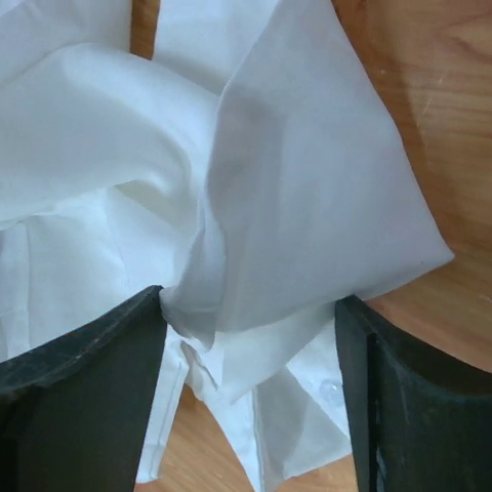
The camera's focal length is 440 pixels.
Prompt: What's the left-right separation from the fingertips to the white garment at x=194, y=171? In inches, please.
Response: 0.9in to the left

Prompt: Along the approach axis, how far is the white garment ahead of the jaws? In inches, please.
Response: about 1.8in

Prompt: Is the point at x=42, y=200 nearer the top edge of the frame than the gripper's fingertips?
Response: yes

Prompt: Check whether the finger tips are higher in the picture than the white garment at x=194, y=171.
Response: no

